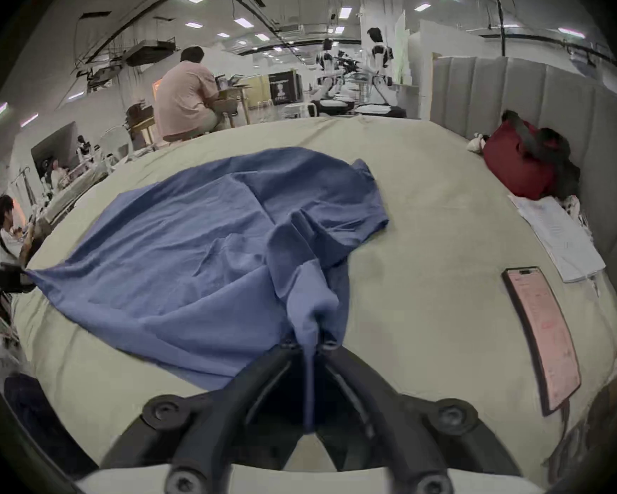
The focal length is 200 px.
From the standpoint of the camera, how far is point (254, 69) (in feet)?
16.551

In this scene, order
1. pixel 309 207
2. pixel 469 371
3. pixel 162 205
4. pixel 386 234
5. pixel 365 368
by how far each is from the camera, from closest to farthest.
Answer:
pixel 365 368 < pixel 469 371 < pixel 386 234 < pixel 309 207 < pixel 162 205

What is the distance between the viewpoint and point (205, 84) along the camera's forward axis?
1064mm

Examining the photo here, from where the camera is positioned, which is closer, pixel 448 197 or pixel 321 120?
pixel 448 197

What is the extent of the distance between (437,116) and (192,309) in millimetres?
1076

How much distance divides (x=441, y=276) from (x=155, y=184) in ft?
1.702

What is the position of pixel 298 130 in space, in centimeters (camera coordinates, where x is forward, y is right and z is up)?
(60.2, -3.4, 39.1)

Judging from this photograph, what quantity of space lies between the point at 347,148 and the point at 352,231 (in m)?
0.298

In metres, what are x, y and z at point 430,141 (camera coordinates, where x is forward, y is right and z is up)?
(0.467, 0.356, 0.308)

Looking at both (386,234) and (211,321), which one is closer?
(211,321)

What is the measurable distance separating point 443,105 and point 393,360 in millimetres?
993

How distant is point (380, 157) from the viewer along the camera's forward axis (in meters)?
0.371

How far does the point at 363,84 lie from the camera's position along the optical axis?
8.429 feet

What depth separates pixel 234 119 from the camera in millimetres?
1657

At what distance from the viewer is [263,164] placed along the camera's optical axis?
0.980 ft

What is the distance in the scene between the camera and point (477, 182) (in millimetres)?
288

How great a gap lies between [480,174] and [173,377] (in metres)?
0.582

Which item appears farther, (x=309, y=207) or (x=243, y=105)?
(x=243, y=105)

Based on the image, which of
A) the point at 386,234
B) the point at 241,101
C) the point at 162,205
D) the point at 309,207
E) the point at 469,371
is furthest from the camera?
the point at 241,101

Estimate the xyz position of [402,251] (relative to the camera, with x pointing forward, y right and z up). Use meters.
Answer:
(0.188, 0.094, -0.005)

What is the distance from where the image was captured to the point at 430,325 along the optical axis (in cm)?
13.1

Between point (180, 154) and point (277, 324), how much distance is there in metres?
0.772

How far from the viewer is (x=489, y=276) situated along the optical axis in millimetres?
151
